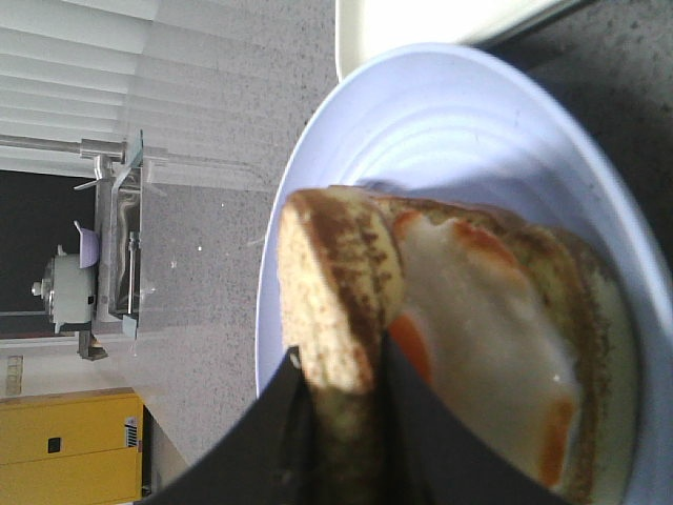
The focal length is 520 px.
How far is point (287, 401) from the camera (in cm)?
8.7
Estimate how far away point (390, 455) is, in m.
0.084
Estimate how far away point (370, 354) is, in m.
0.089
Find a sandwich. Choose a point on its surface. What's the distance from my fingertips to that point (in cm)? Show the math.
Where the fingertips would meet: at (346, 382), depth: about 11.7 cm
Sandwich: at (503, 309), depth: about 11.7 cm
Ahead = object depth - fingertip depth = 11.7 - 11.7 = 0.0 cm
Right of the fingertips: about 3.5 cm
Down from the fingertips: about -1.6 cm
Straight-line distance = sqrt(ahead^2 + right^2 + down^2) = sqrt(0.0^2 + 3.5^2 + (-1.6)^2) = 3.8 cm
